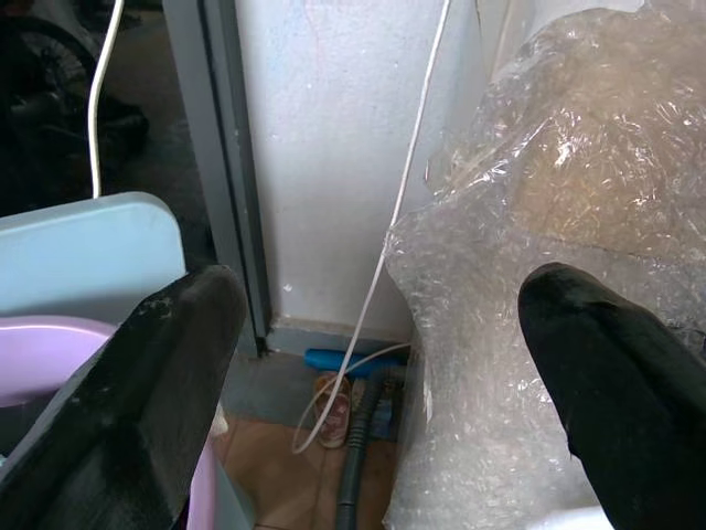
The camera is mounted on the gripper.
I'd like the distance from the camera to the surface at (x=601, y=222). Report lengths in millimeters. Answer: 147
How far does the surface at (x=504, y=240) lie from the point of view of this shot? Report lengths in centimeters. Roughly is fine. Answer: 16
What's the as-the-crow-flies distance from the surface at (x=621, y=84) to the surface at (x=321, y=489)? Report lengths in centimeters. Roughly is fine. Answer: 87
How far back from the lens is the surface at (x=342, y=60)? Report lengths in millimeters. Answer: 656
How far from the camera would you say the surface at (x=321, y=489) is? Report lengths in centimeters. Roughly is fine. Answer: 84
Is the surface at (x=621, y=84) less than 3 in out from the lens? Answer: nope
